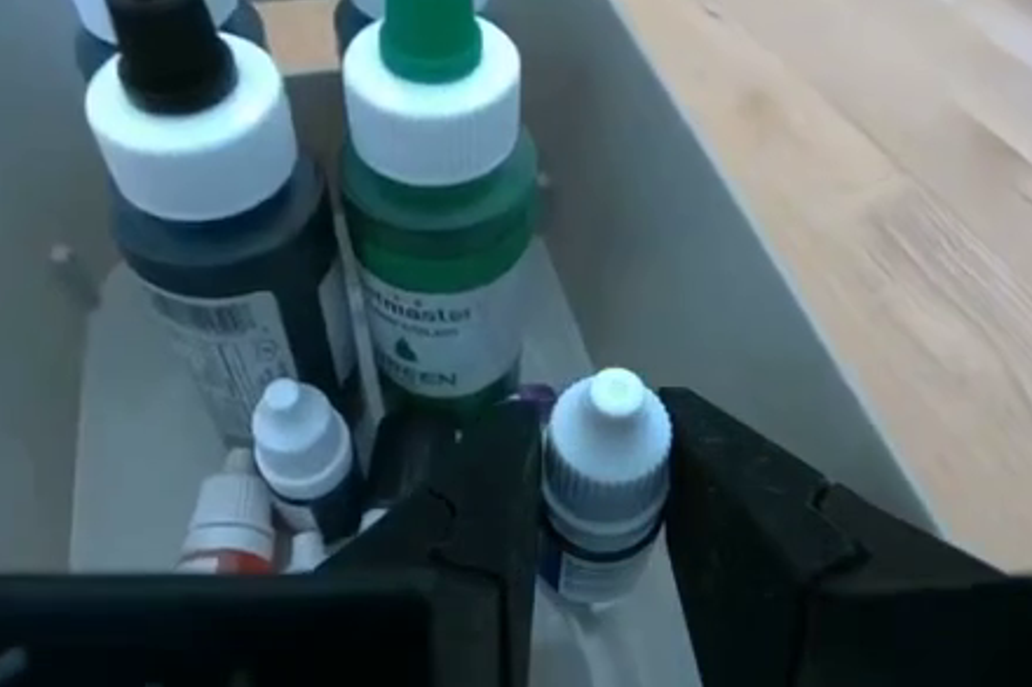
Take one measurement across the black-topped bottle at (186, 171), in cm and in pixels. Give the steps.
Actual size: about 2.8 cm
Edges: (113, 189), (297, 145)
Size in the image = sqrt((297 - 113)^2 + (189 - 145)^2) = 189 px
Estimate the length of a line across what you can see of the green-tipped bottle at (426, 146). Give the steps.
Actual size: about 3.0 cm
Edges: (350, 146), (533, 146)
Size in the image = 533 - 350 = 183 px
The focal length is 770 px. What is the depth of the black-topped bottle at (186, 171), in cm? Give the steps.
Depth = focal length * actual size / size in the image = 770 * 2.8 / 189 = 11.4 cm
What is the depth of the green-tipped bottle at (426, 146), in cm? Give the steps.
Depth = focal length * actual size / size in the image = 770 * 3.0 / 183 = 12.6 cm
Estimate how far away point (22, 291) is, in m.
0.164
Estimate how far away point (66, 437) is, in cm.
17.0
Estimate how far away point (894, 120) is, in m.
0.278
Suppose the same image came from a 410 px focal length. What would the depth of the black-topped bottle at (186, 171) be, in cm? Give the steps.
Depth = focal length * actual size / size in the image = 410 * 2.8 / 189 = 6.1 cm
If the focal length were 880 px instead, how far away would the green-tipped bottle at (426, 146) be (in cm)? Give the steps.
Depth = focal length * actual size / size in the image = 880 * 3.0 / 183 = 14.4 cm
